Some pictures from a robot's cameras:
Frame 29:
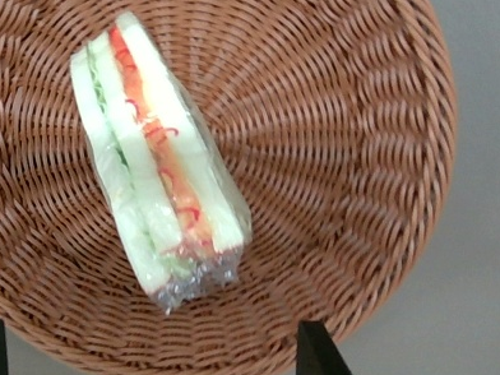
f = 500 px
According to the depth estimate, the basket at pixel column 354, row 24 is 28.1 cm from the camera.
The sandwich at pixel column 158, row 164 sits 21.3 cm from the camera.
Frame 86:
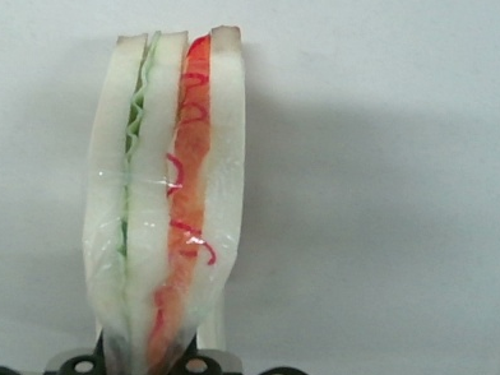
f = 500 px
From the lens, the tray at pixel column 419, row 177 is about 24.0 cm away.
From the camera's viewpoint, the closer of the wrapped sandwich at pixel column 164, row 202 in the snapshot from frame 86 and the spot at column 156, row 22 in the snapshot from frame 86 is the wrapped sandwich at pixel column 164, row 202 in the snapshot from frame 86.
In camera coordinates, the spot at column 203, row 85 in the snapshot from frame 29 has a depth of 29.1 cm.
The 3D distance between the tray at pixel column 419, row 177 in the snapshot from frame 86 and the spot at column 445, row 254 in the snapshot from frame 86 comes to 4.5 cm.
